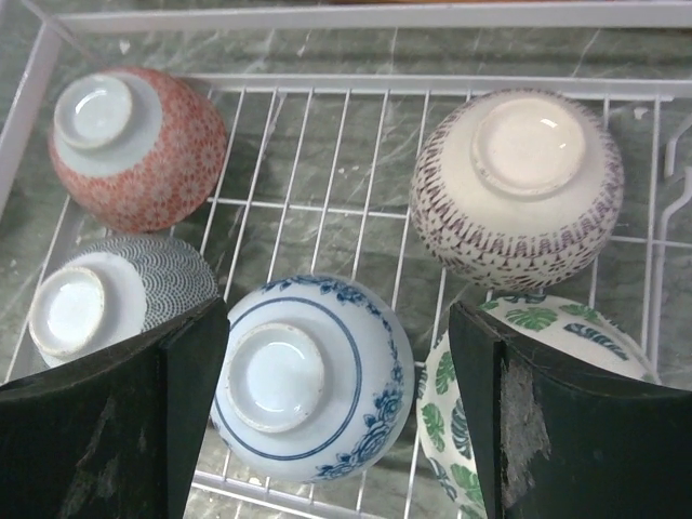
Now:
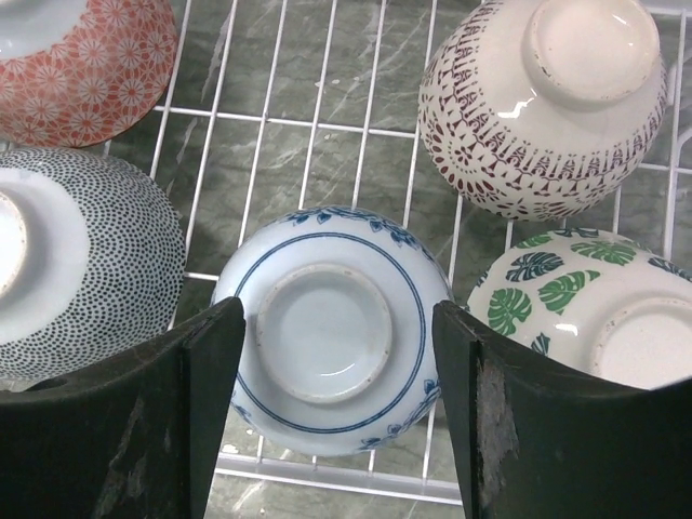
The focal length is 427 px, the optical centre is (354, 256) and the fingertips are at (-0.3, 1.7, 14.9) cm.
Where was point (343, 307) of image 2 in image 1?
[291, 356]
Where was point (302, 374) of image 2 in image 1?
[258, 410]
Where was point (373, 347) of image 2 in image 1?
[311, 387]
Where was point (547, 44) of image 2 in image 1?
[492, 148]
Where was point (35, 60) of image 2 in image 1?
[123, 176]
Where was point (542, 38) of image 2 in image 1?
[486, 143]
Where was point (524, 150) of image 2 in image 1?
[480, 234]
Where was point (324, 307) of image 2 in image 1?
[278, 357]
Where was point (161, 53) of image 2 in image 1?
[212, 160]
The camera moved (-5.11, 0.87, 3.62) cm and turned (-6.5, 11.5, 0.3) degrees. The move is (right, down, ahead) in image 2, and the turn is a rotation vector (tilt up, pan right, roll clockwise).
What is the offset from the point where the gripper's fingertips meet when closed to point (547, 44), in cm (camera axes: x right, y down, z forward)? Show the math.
Match in image 1: (492, 148)
Lens distortion: small
Corrected for the turn = (492, 148) rotated by (6.5, -11.5, -0.3) degrees = (404, 100)
Parallax in x = 404 - 547 = -143 px
Pixels from centre = 404 - 354 = 50 px
Depth = (focal length * move right - pixels from centre * move ahead) / parallax = (427 * (-5.11) - 50 * 3.62) / (-143) = (-2181.97 - 181) / (-143) = -2362.97 / (-143) = 16.5 cm
Right of the camera: about 7.6 cm
Down from the camera: about -8.3 cm
From the fingertips = (right, down, depth) - fingertips = (7.6, -8.3, 16.5) - (-0.3, 1.7, 14.9) = (7.9, -10.0, 1.6) cm
Between the fingers? no
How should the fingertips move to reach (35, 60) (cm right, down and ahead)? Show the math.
Match in image 1: (123, 176)
Lens distortion: small
Corrected for the turn = (123, 176) rotated by (6.5, -11.5, -0.3) degrees = (-14, 110)
Parallax in y = 110 - 60 = 50 px
Pixels from centre = 110 - 256 = -146 px
Depth = (focal length * move down - pixels from centre * move ahead) / parallax = (427 * 0.87 - (-146) * 3.62) / 50 = (371.49 - (-528.52)) / 50 = 900.01 / 50 = 18.0 cm
Right of the camera: about -13.7 cm
Down from the camera: about -8.4 cm
From the fingertips = (right, down, depth) - fingertips = (-13.7, -8.4, 18.0) - (-0.3, 1.7, 14.9) = (-13.4, -10.1, 3.1) cm
Between the fingers? no
